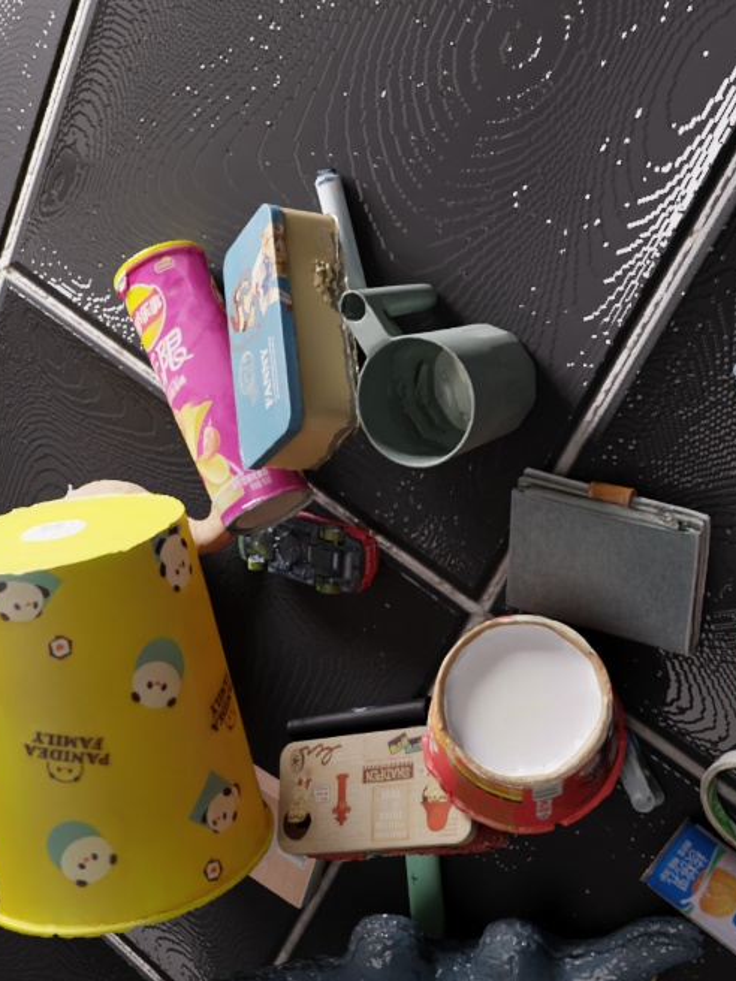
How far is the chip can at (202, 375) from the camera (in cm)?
99.0
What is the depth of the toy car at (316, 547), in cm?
101.9
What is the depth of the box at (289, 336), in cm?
92.7
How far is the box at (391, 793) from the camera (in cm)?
100.7
